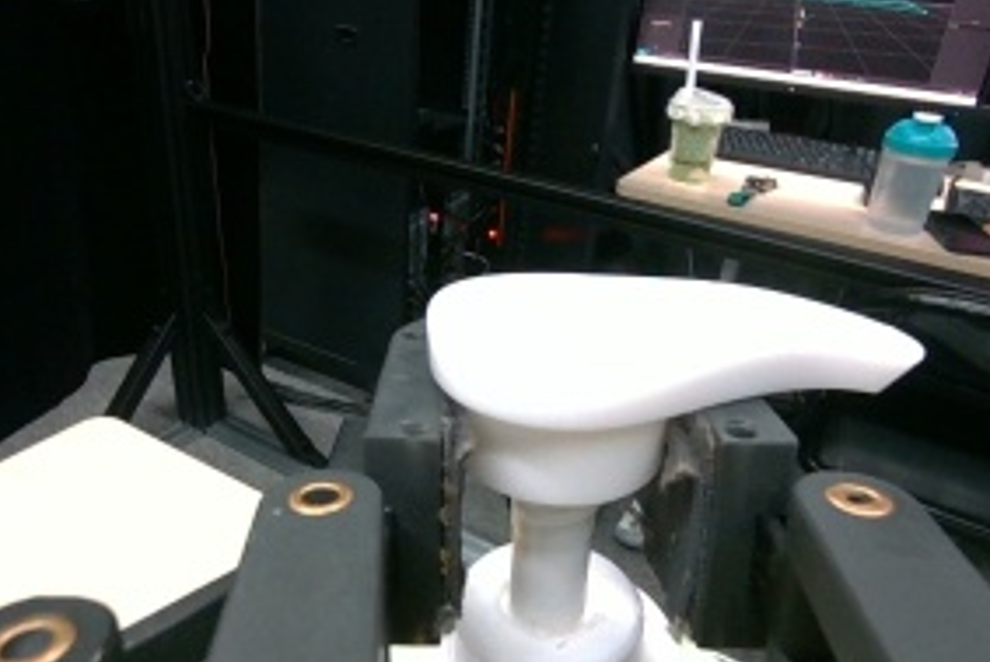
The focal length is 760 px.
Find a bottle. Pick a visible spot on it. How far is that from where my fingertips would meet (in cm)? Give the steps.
Where the fingertips would meet: at (541, 376), depth ≈ 11.2 cm
Bottle: at (918, 152), depth ≈ 99.7 cm
Forward = object depth − fingertip depth = 99.7 − 11.2 = 88.5 cm
Right of the fingertips ≈ 56.7 cm
Down from the fingertips ≈ -24.3 cm
Total distance = √(forward² + right² + down²) = √(88.5² + 56.7² + (-24.3)²) = 107.9 cm
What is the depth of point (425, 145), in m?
2.130
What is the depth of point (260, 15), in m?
1.421
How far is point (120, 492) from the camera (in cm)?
64.0
